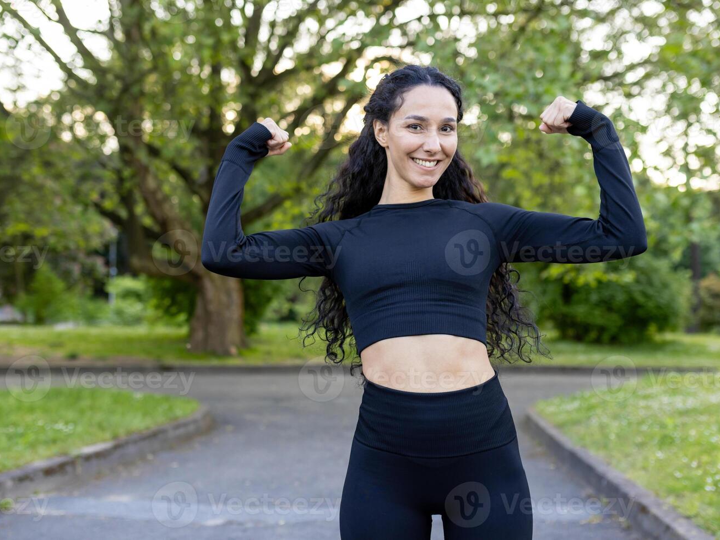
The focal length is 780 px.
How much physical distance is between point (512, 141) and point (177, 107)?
5.96m

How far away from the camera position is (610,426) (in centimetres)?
787

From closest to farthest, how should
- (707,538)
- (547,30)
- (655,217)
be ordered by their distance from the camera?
(707,538), (547,30), (655,217)

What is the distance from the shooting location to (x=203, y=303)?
17184 mm

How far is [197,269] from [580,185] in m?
9.44

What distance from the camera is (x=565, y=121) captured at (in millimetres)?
2331

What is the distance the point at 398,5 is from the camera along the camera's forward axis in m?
12.0

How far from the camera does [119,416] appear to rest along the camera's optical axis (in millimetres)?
8396

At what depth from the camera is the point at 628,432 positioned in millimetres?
7499

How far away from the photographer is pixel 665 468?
5.94m

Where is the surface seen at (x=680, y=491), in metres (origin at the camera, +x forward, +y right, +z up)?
(5.21, 2.15, -1.49)

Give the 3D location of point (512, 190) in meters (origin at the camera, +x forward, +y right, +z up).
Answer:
(19.64, 3.85, 2.02)

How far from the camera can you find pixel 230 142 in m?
2.41

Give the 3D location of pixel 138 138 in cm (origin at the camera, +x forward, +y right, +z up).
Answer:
(1346, -384, 229)

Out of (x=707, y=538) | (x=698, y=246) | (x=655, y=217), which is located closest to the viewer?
(x=707, y=538)

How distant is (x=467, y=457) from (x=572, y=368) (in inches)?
580

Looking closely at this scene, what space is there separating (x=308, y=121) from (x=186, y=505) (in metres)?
11.0

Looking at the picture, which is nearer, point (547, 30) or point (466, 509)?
point (466, 509)

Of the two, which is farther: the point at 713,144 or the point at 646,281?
the point at 646,281

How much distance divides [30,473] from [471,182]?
4707mm

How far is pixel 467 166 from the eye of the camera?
2.74 metres

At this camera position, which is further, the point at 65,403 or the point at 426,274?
the point at 65,403

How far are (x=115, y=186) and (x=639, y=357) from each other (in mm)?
12876
